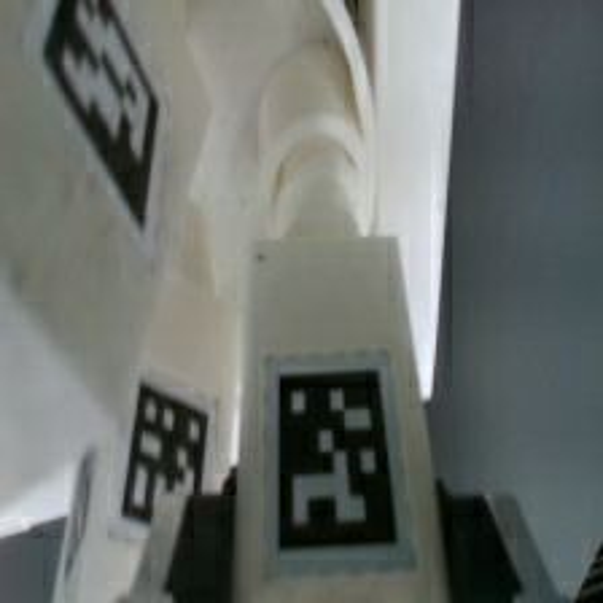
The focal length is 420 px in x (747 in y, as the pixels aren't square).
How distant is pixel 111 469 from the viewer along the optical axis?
0.107 m

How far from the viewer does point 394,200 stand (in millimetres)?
126

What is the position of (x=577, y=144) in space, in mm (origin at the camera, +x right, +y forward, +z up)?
(104, 163, 33)

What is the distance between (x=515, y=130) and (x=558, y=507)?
203 millimetres

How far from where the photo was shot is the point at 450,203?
0.168 m

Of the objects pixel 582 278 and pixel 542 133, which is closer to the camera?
pixel 542 133

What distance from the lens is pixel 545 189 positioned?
171 millimetres

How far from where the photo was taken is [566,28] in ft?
0.466

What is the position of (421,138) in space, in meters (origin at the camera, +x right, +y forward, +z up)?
(0.032, 0.117, 0.024)

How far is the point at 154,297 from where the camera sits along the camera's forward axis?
68mm

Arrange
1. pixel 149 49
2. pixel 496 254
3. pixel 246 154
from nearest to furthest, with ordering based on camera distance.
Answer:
pixel 149 49
pixel 246 154
pixel 496 254

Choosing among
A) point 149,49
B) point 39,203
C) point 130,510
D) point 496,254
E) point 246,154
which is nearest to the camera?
point 39,203

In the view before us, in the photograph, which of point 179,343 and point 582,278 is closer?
point 179,343

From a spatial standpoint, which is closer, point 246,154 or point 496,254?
point 246,154

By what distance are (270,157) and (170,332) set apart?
1.64 inches

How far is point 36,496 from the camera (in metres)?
0.171

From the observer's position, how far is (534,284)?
19.4cm

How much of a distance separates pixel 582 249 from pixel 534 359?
4.3 centimetres

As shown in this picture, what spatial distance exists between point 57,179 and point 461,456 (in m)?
0.239

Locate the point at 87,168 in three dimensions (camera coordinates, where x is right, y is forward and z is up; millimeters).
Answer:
(-30, 59, 10)

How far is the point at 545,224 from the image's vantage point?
7.04 inches

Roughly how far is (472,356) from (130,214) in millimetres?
183

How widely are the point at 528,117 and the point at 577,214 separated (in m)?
0.044
